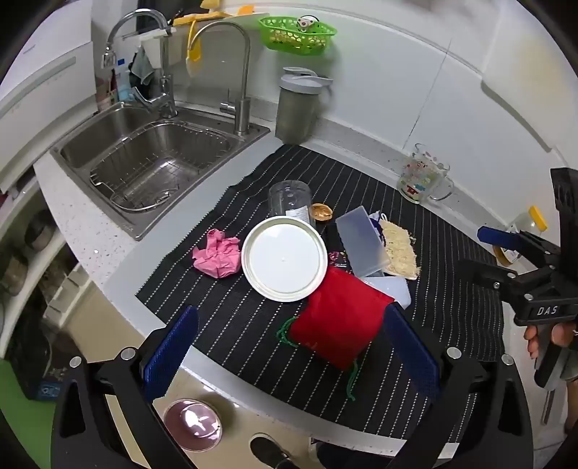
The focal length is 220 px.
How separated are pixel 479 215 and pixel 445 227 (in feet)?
0.492

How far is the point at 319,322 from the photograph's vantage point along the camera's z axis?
229 mm

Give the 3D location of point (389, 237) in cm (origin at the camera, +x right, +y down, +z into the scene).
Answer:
(15.2, -1.0, 32.3)

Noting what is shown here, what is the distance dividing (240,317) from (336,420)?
0.165 metres

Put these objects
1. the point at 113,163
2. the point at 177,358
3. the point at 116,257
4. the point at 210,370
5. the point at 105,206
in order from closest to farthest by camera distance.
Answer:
the point at 177,358 < the point at 210,370 < the point at 116,257 < the point at 105,206 < the point at 113,163

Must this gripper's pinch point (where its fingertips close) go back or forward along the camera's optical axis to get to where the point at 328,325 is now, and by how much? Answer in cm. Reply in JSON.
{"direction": "forward", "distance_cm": 9.6}

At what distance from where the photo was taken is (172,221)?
0.300 m

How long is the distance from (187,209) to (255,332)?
213 mm

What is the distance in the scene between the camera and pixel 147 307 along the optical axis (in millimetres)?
222

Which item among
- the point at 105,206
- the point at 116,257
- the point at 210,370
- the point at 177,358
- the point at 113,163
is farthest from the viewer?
the point at 113,163

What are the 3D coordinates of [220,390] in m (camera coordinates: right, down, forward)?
(-0.076, 0.155, 0.190)

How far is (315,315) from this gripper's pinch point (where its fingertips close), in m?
0.116

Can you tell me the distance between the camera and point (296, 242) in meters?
0.245

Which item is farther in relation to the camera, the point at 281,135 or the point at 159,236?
the point at 281,135

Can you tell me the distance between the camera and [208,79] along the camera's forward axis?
486 mm

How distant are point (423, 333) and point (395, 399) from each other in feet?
0.712

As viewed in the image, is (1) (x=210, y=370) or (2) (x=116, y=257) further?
(2) (x=116, y=257)

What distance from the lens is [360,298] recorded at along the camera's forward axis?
0.767 feet

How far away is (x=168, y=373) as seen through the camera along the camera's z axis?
0.223ft

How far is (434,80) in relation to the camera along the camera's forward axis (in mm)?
280

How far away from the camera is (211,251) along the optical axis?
0.252m

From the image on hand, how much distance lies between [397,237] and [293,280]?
187 mm

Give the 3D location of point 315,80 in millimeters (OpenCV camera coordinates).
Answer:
(47, -322, 350)

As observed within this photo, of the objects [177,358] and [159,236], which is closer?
[177,358]

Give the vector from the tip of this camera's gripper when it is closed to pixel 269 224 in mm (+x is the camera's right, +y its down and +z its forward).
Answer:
(-24, -56, 114)

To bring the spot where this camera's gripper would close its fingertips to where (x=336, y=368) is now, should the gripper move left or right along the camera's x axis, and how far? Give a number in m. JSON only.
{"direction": "right", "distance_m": 0.052}

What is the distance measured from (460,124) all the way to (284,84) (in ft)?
1.225
